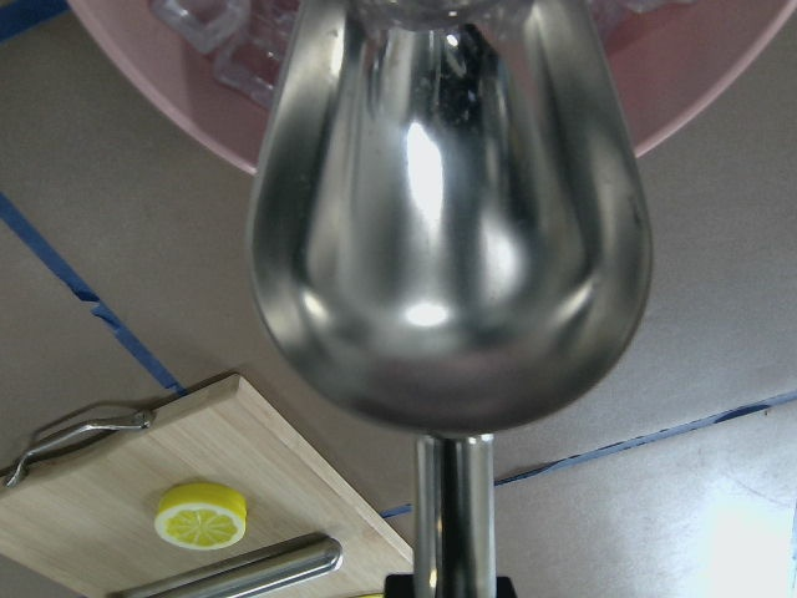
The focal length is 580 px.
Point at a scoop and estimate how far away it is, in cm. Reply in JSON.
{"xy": [448, 238], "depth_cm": 9.8}
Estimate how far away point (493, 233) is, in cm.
9.8
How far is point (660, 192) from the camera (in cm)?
29.8
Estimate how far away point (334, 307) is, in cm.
10.5
